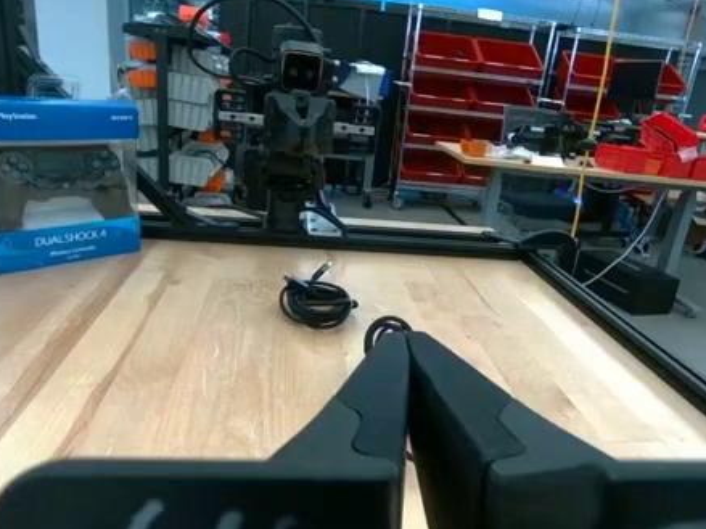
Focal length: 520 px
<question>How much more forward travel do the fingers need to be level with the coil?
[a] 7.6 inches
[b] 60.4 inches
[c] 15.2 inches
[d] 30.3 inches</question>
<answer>[c] 15.2 inches</answer>
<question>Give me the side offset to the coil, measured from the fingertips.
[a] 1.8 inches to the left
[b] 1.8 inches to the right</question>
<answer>[a] 1.8 inches to the left</answer>
